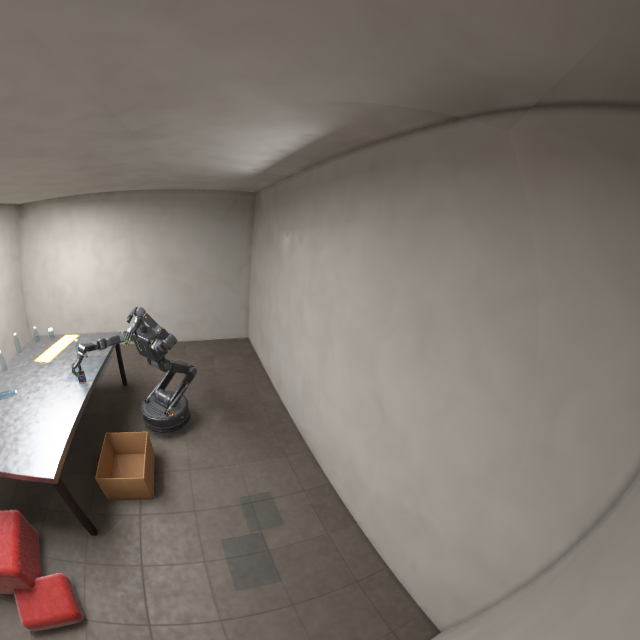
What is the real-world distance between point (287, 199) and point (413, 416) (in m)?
2.455

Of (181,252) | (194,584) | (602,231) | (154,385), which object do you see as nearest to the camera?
(602,231)

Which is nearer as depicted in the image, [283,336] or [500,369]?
[500,369]

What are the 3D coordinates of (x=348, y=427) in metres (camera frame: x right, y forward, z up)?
(0.197, 1.821, -0.742)

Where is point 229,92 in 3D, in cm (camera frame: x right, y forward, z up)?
(-37.1, 83.3, 93.2)

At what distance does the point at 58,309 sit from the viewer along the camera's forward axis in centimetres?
324.4

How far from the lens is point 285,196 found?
9.277 ft

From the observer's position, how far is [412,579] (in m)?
1.117

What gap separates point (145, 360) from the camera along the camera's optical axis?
3623 millimetres

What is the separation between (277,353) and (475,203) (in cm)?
277.7

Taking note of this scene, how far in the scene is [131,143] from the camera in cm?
129.5

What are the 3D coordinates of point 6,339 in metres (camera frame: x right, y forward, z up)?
(-4.800, 2.291, -0.299)

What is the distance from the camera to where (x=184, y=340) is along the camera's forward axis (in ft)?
14.614

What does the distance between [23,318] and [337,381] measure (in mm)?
5279

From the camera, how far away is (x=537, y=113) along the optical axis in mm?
542

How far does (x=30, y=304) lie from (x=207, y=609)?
517.0 centimetres

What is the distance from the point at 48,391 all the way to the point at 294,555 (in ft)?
7.585

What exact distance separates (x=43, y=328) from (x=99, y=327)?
1225 mm

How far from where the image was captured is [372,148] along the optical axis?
4.607ft

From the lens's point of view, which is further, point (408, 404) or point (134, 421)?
point (134, 421)

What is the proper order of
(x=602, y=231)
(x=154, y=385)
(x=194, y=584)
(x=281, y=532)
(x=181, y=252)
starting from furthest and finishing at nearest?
(x=181, y=252) > (x=154, y=385) > (x=281, y=532) > (x=194, y=584) > (x=602, y=231)

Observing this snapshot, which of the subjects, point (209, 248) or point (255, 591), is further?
point (209, 248)

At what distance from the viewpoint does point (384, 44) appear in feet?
1.595
